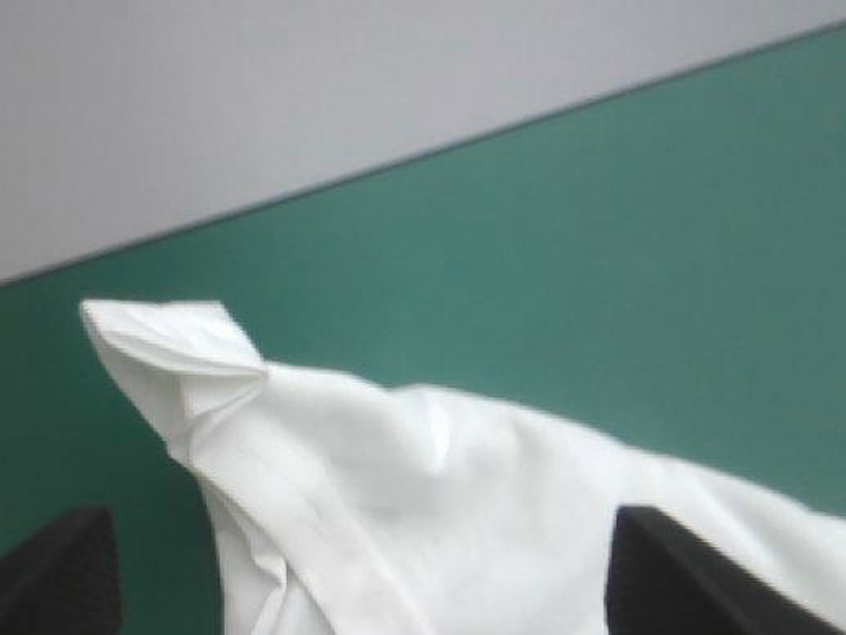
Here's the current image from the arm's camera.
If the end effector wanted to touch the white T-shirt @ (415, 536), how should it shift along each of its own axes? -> 16 millimeters right, 64 millimeters down, 102 millimeters forward.
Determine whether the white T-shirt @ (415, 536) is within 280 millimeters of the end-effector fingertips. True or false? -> True.
